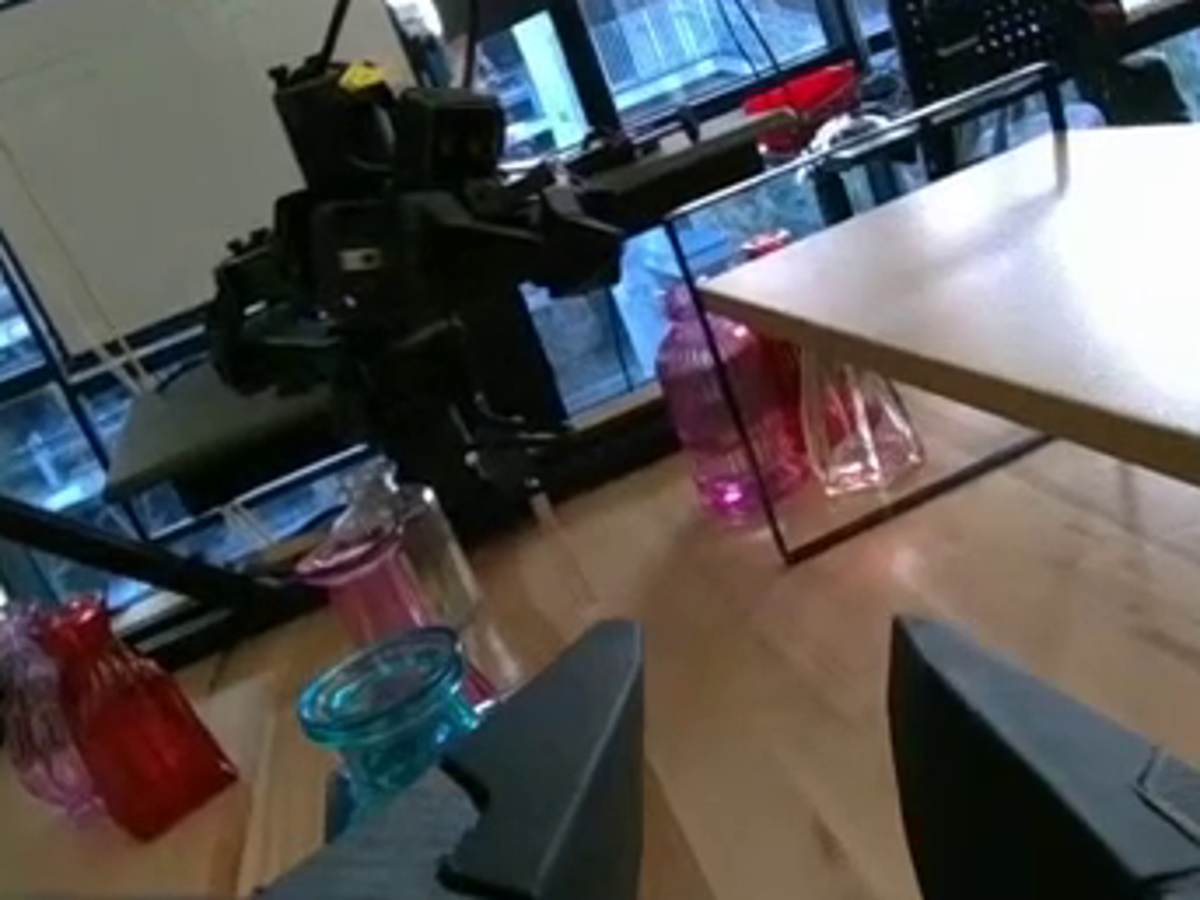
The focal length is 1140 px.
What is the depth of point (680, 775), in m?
0.434
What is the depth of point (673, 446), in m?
0.785
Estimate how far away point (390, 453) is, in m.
0.728
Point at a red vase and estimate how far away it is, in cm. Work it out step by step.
Location: (159, 765)
Edges: (52, 613), (186, 814)
Size in pixels = sqrt((186 - 52)**2 + (814 - 613)**2) = 242 px
True size ~ 11.5 cm
Depth = focal length * true size / size in pixels = 1140 * 11.5 / 242 = 54.2 cm
